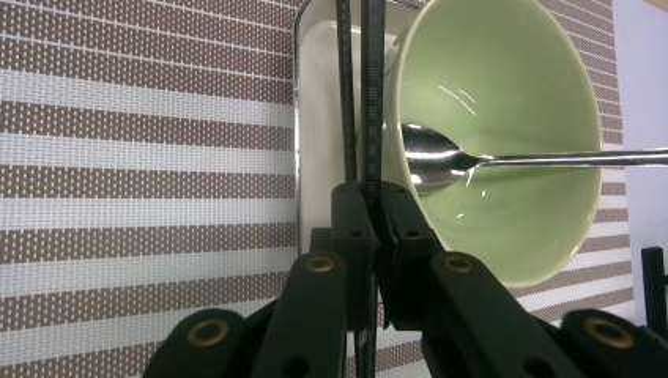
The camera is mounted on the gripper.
The real-world distance between the spot at pixel (5, 202) and the spot at pixel (136, 145) is approximately 45 mm.
Comparing the spot at pixel (224, 359) and the spot at pixel (76, 90), the more distant object is the spot at pixel (76, 90).
The spot at pixel (5, 202) appears at a camera distance of 117 mm.
The z-distance from the camera to the spot at pixel (438, 63) is 171 mm.
The range from the camera to the spot at pixel (136, 145) is 135 mm.
The distance from the spot at pixel (76, 90) to the spot at pixel (248, 233) is 86 mm.
Measured from the camera, the spot at pixel (248, 233) is 152 mm away.
